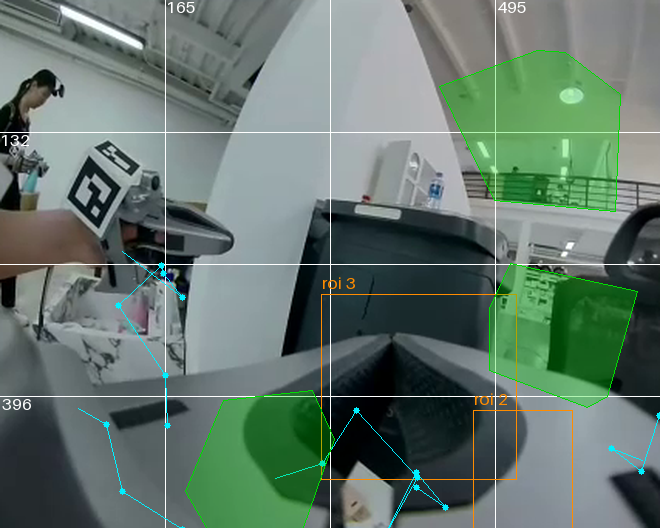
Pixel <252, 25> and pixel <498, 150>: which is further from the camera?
pixel <498, 150>
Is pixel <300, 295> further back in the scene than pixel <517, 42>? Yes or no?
No.
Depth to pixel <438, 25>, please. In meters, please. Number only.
2.83
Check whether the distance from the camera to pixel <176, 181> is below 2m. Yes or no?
No.
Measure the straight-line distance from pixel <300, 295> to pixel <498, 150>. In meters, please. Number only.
6.62
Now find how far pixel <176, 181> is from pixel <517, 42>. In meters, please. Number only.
7.06
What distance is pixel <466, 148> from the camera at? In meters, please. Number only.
5.21
